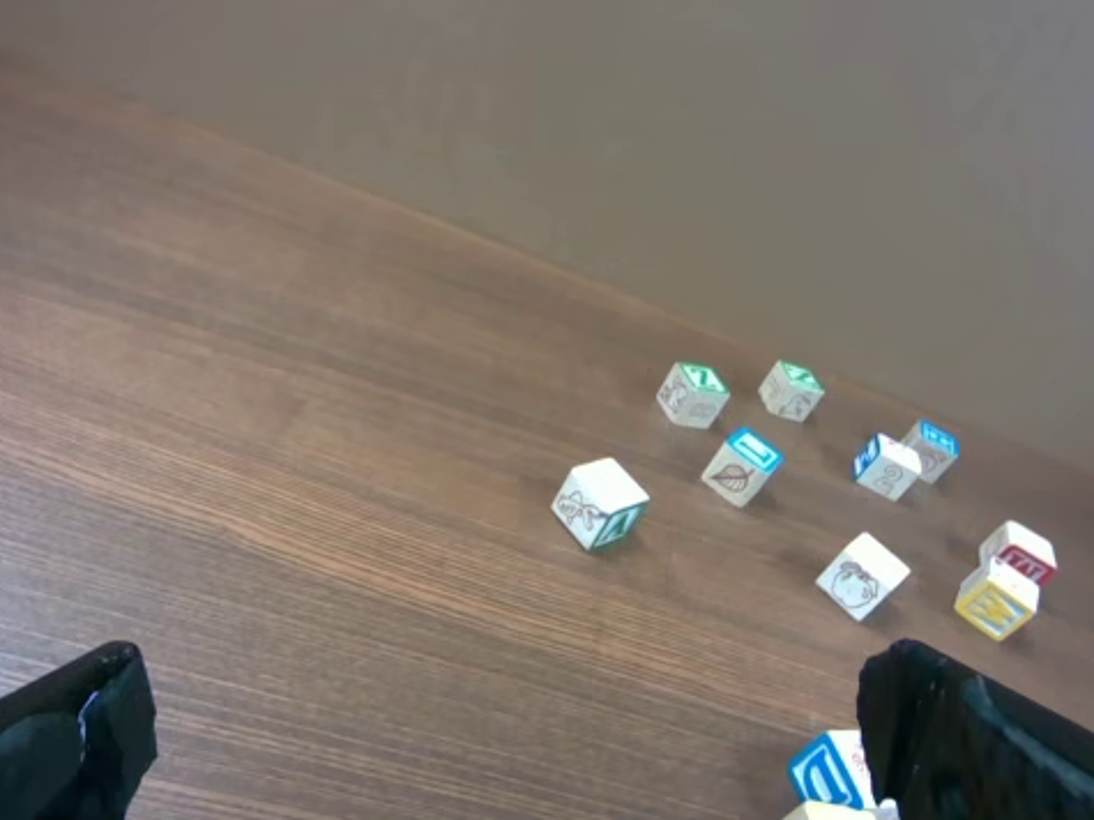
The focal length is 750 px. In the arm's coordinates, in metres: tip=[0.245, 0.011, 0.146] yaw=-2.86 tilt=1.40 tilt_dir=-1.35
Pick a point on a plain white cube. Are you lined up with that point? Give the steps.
Plain white cube: at (869, 572)
Spot straight below the gripper: below the picture
Error right in the picture ≈ 0.245 m
Error up in the picture ≈ 0.211 m
Picture right, in the arm's axes = (cos(yaw), sin(yaw)) = (cos(-2.86), sin(-2.86)) = (-0.961, -0.278)
Picture up, in the arm's axes = (-sin(yaw), cos(yaw)) = (0.278, -0.961)
Move = error right · picture right + error up · picture up = 0.245 · (-0.961, -0.278) + 0.211 · (0.278, -0.961) = (-0.177, -0.271) m
Goal = tip + move = (0.245, 0.011) + (-0.177, -0.271) = (0.068, -0.260) m
Distance to move = √((-0.177)² + (-0.271)²) = 0.324 m
Lined up (within 0.02 m)? 0.324 ≥ 0.02, so no
